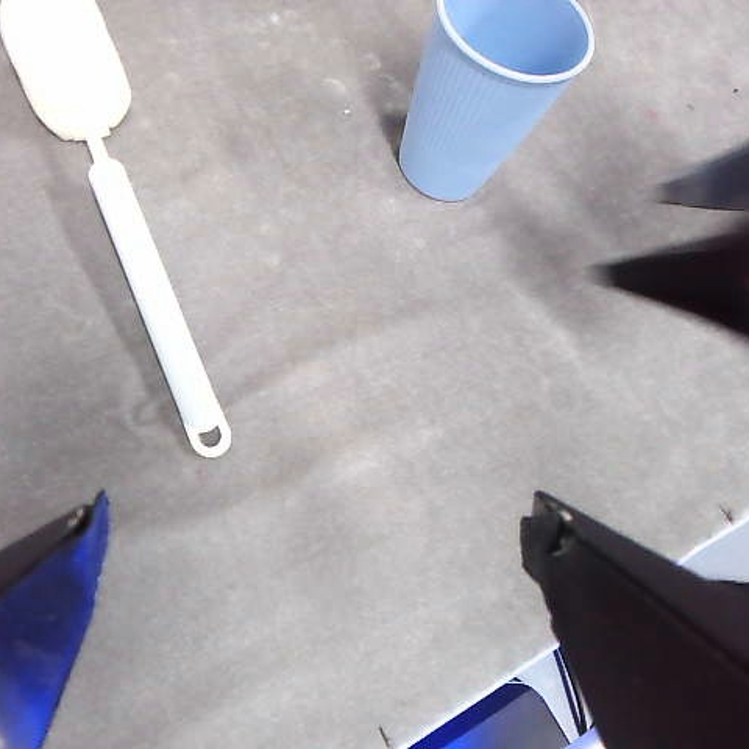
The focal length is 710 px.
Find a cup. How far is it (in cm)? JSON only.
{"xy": [495, 97], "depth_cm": 34.2}
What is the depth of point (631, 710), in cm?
10.0
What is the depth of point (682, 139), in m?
0.502
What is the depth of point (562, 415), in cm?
38.3
